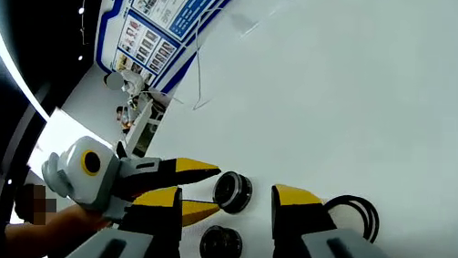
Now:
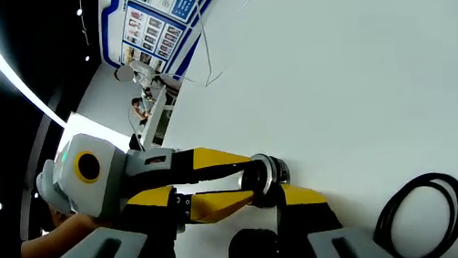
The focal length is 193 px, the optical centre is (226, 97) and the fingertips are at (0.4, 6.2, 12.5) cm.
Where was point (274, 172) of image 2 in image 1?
[240, 185]
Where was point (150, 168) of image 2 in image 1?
[141, 171]
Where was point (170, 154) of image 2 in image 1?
[158, 162]
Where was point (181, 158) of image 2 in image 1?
[166, 165]
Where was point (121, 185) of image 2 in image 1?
[114, 183]
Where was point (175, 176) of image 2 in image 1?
[160, 179]
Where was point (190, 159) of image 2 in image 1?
[174, 165]
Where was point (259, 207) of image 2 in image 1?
[228, 212]
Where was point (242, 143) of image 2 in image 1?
[216, 156]
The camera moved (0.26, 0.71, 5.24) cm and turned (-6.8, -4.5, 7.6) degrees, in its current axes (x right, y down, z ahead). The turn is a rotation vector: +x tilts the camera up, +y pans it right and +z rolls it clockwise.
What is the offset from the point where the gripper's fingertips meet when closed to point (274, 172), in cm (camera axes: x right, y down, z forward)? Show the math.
Same point in image 1: (240, 185)
Lens distortion: too large to triangulate
Estimated depth ≈ 12.3 cm
Right of the camera ≈ 3.3 cm
Down from the camera ≈ 5.2 cm
Offset = (right, down, depth) − fingertips = (3.3, 5.2, 12.3) − (0.4, 6.2, 12.5) = (2.9, -1.0, -0.2) cm
Between the fingers? maybe
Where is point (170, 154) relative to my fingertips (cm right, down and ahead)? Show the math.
Same point in image 1: (158, 162)
Lens distortion: too large to triangulate
Estimated depth ≈ 16.3 cm
Right of the camera ≈ -5.1 cm
Down from the camera ≈ 5.2 cm
Offset = (right, down, depth) − fingertips = (-5.1, 5.2, 16.3) − (0.4, 6.2, 12.5) = (-5.5, -1.0, 3.8) cm
Between the fingers? no
